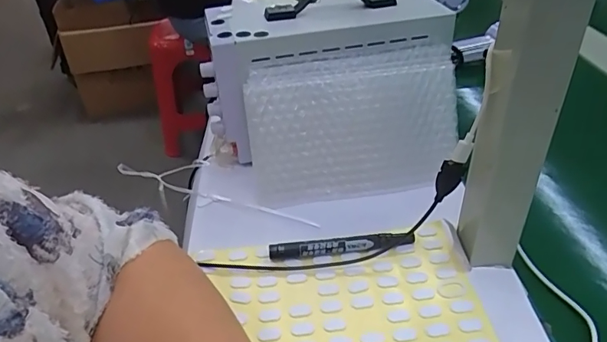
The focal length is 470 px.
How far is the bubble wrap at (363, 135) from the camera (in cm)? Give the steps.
Edges: (249, 142), (456, 114)
Physical size parallel to the image plane: about 21.6 cm
Size in pixels = sqrt((456 - 249)^2 + (142 - 114)^2) = 209 px
Distance from the camera = focal length * physical size / size in pixels = 470 * 21.6 / 209 = 48.6 cm
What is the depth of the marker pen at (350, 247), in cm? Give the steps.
Edges: (268, 253), (414, 238)
Physical size parallel to the image plane: about 13.1 cm
Size in pixels = sqrt((414 - 268)^2 + (253 - 238)^2) = 147 px
Distance from the camera = focal length * physical size / size in pixels = 470 * 13.1 / 147 = 41.9 cm
